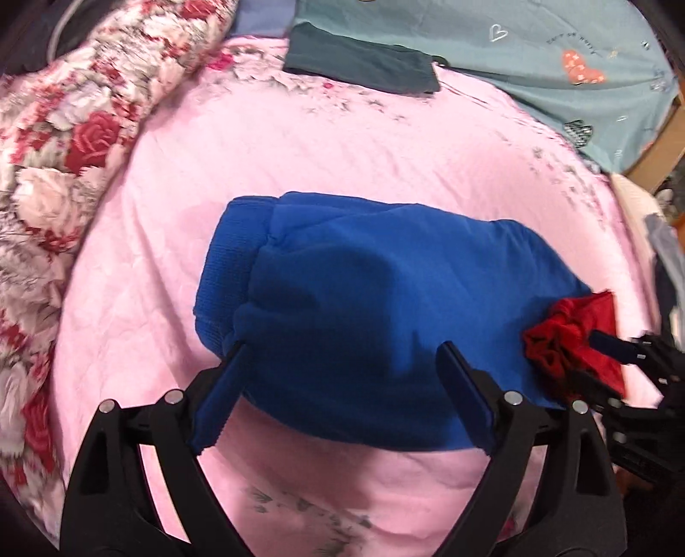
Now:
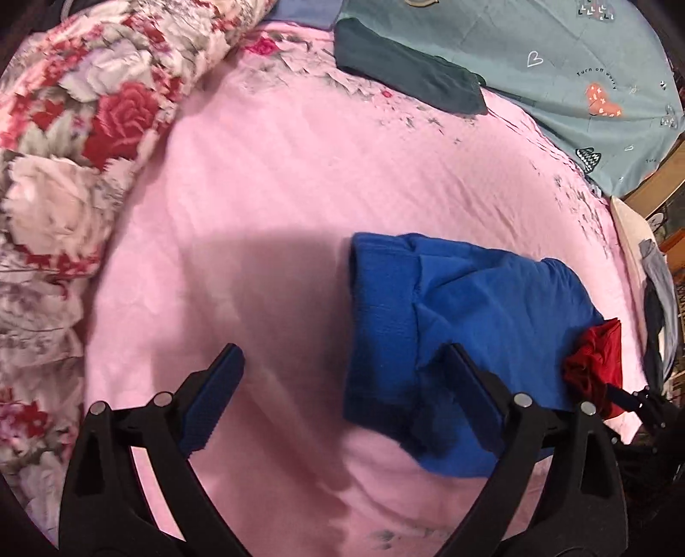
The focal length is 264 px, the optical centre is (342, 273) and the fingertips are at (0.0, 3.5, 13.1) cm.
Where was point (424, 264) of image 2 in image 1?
[279, 212]
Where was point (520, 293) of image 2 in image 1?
[437, 250]
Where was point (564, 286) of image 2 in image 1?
[521, 248]
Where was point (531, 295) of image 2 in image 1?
[455, 253]
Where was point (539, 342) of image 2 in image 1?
[477, 308]
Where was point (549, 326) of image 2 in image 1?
[497, 292]
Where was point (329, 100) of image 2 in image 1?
[266, 100]
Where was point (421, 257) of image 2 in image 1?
[277, 206]
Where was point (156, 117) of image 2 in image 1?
[119, 134]
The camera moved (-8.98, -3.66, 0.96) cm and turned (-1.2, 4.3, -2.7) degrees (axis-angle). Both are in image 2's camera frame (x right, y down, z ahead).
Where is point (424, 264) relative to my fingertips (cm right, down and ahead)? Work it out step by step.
In image 1: (279, 212)
Lens distortion: small
Without the rotation = (279, 212) rotated by (1.2, -4.3, 2.7) degrees = (260, 201)
Disparity in x = 260 - 424 = -164 px
Pixels from centre = 260 - 342 = -82 px
Depth = (focal length * move right - pixels from centre * move ahead) / disparity = (264 * (-8.98) - (-82) * 0.96) / (-164) = (-2370.72 - (-78.72)) / (-164) = -2292 / (-164) = 14.0 cm
Right of the camera ≈ 4.5 cm
Down from the camera ≈ -0.5 cm
From the fingertips = (right, down, depth) - fingertips = (4.5, -0.5, 14.0) - (0.0, 3.5, 13.1) = (4.5, -4.0, 0.9) cm
If I closed now, would that point be between the fingertips? no
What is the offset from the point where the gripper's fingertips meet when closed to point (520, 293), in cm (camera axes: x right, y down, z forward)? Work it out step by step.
In image 1: (437, 250)
Lens distortion: too large to triangulate
Estimated depth ≈ 16.9 cm
Right of the camera ≈ 13.7 cm
Down from the camera ≈ 1.6 cm
From the fingertips = (right, down, depth) - fingertips = (13.7, 1.6, 16.9) - (0.0, 3.5, 13.1) = (13.7, -1.9, 3.8) cm
If I closed now, would that point be between the fingertips? no
